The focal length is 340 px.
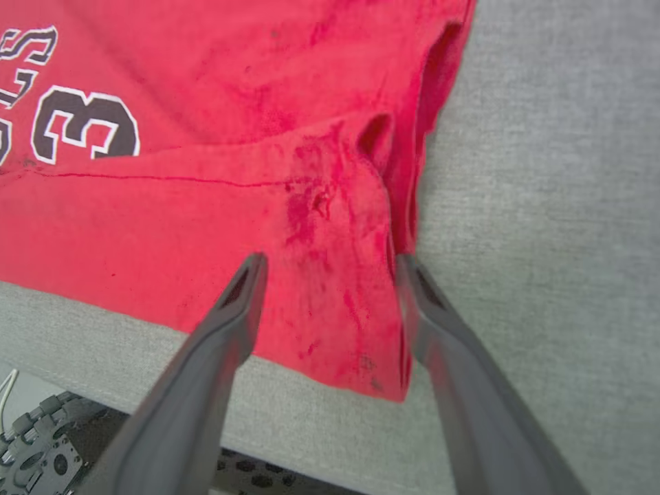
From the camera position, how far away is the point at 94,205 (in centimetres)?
16.0

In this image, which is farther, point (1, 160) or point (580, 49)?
point (1, 160)

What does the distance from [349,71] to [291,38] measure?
0.107 ft

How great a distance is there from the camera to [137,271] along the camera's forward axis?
161 mm

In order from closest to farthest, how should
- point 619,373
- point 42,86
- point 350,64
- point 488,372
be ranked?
1. point 488,372
2. point 619,373
3. point 350,64
4. point 42,86

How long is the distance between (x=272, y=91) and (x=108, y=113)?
9.2 cm

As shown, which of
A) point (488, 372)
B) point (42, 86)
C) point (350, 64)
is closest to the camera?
point (488, 372)

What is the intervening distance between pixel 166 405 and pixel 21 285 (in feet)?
0.628

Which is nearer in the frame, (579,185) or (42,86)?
(579,185)

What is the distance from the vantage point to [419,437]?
0.400ft

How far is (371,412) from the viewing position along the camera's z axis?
12.9 centimetres

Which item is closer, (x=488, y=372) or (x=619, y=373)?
(x=488, y=372)

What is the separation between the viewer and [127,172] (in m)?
0.155

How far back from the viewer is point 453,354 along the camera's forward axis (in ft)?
0.244

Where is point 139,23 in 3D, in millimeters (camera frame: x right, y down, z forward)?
(-99, -117, 169)

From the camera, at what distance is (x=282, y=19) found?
14.3 cm

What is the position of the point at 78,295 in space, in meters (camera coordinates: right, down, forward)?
(-0.133, 0.025, 0.174)

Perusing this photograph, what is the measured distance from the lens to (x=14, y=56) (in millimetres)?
199

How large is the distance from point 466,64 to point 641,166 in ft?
0.225

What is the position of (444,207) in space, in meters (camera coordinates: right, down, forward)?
(0.042, -0.015, 0.124)

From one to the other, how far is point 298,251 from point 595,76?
0.401 ft

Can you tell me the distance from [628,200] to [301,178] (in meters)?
0.111

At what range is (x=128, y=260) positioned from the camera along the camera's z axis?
0.162 m
